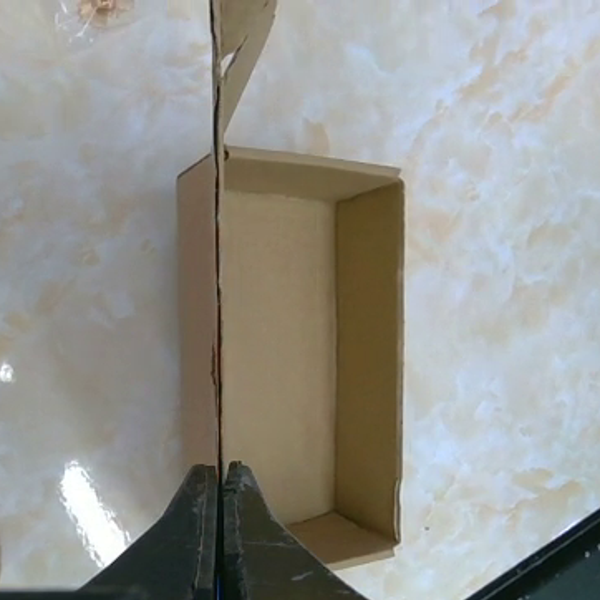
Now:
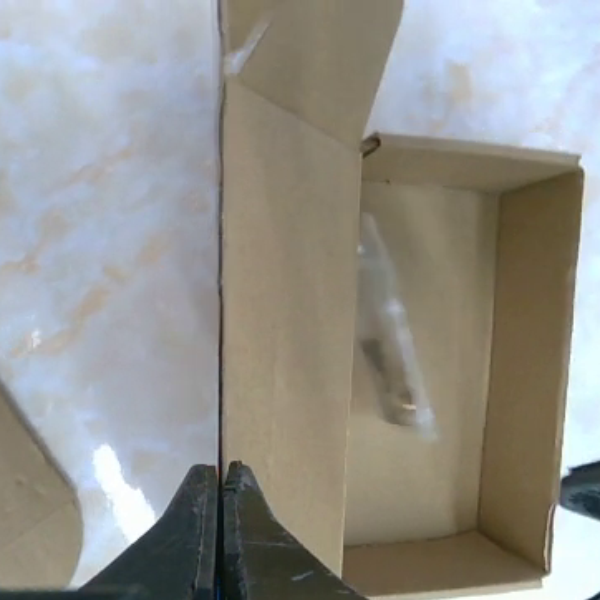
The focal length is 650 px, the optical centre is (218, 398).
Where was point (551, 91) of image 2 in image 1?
[401, 142]
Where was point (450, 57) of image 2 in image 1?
[307, 117]
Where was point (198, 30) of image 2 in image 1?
[79, 107]
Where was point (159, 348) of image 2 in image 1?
[61, 386]
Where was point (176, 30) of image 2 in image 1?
[60, 108]
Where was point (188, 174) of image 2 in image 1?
[78, 231]
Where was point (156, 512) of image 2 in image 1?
[68, 534]
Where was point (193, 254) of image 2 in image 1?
[87, 301]
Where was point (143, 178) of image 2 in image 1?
[37, 236]
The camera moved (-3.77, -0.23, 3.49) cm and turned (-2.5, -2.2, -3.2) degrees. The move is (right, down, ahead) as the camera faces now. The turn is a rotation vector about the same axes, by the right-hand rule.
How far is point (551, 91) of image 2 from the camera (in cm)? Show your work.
Same point in image 1: (401, 142)
Lens distortion: small
Corrected for the turn = (401, 142) rotated by (2.5, 2.2, 3.2) degrees = (447, 117)
Parallax in x = 447 - 551 = -104 px
Pixels from centre = 447 - 218 = 229 px
Depth = (focal length * move right - pixels from centre * move ahead) / parallax = (650 * (-3.77) - 229 * 3.49) / (-104) = (-2450.5 - 799.21) / (-104) = -3249.71 / (-104) = 31.2 cm
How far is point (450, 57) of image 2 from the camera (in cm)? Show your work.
Same point in image 1: (307, 117)
Lens distortion: small
Corrected for the turn = (307, 117) rotated by (2.5, 2.2, 3.2) degrees = (351, 87)
Parallax in x = 351 - 450 = -99 px
Pixels from centre = 351 - 218 = 133 px
Depth = (focal length * move right - pixels from centre * move ahead) / parallax = (650 * (-3.77) - 133 * 3.49) / (-99) = (-2450.5 - 464.17) / (-99) = -2914.67 / (-99) = 29.4 cm
